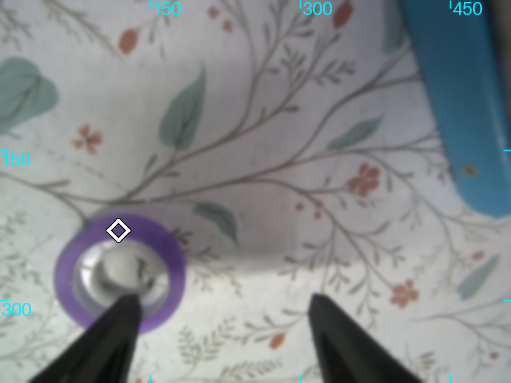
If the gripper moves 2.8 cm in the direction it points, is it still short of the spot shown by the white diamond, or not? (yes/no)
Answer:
no
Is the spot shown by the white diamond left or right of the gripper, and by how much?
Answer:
4.7 cm left
